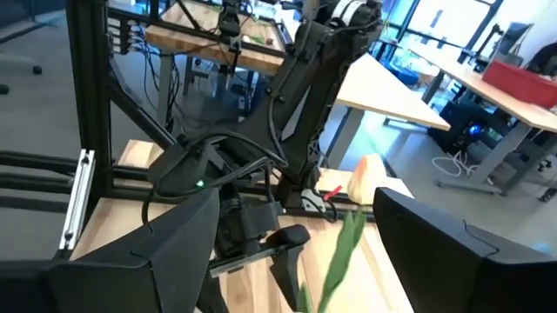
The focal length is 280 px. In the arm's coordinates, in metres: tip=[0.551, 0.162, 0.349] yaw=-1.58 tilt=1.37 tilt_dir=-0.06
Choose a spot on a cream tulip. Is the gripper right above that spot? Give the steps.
Cream tulip: pixel (364, 181)
Where the gripper would land: below the image
Offset right in the image ~ 0.087 m
Offset up in the image ~ 0.120 m
Image right, in the arm's axes = (cos(yaw), sin(yaw)) = (cos(-1.58), sin(-1.58)) = (-0.009, -1.000)
Image up, in the arm's axes = (-sin(yaw), cos(yaw)) = (1.000, -0.009)
Move = offset right * image right + offset up * image up = 0.087 * (-0.009, -1.000) + 0.120 * (1.000, -0.009) = (0.119, -0.088) m
Goal = tip + move = (0.551, 0.162) + (0.119, -0.088) = (0.670, 0.074) m
Length of the move = sqrt(0.119**2 + (-0.088)**2) = 0.148 m
Lined up (within 0.02 m)? 0.148 >= 0.02, so no
